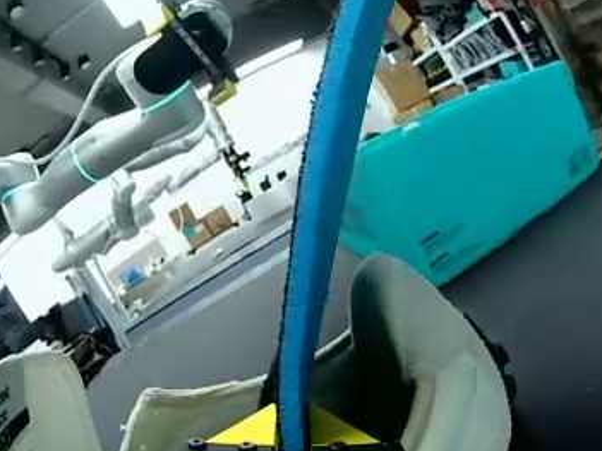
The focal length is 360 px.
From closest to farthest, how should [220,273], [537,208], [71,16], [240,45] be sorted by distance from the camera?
1. [537,208]
2. [220,273]
3. [71,16]
4. [240,45]

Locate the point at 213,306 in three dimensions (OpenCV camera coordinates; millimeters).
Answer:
(-190, 172, 749)

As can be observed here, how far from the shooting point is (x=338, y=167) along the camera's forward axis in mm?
67

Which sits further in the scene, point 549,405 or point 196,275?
point 196,275

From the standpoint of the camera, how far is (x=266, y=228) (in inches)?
63.04

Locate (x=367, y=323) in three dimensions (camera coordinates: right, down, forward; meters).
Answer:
(0.025, 0.035, 0.127)

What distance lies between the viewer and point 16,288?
422.5 centimetres

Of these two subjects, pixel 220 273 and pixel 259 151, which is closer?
pixel 220 273

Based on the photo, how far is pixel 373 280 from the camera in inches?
4.92

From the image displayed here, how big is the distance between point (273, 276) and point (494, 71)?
338.5cm

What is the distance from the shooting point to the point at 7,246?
418.6cm

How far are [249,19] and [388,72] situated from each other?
9.578 ft

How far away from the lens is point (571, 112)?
0.317m

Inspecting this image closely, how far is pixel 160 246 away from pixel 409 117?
321.3 cm

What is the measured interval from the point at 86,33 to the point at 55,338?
4.022m

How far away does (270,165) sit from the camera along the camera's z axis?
404.4 centimetres

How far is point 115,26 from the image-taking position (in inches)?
121.80

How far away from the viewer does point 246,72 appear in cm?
449.4

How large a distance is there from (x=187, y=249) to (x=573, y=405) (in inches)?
173.82

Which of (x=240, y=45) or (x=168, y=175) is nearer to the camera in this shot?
(x=168, y=175)

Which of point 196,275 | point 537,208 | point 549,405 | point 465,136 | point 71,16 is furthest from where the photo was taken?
point 71,16

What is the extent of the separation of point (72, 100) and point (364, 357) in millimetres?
4378

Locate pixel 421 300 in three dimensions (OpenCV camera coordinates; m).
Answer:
(0.041, 0.025, 0.116)
